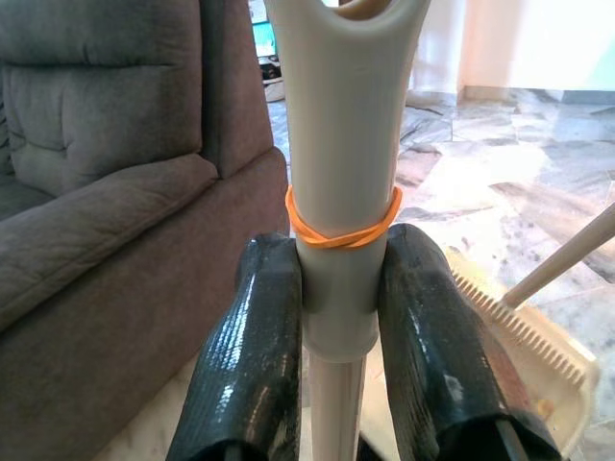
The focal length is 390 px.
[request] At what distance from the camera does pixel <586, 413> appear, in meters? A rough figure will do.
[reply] 0.36 m
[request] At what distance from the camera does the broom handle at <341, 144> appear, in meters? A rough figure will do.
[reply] 0.07 m
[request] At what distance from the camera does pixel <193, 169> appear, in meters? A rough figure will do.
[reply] 0.82 m
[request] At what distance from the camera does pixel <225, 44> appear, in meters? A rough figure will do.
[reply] 0.82 m
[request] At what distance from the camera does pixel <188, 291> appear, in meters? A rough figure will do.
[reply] 0.84 m
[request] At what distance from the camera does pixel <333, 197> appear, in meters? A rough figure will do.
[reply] 0.07 m
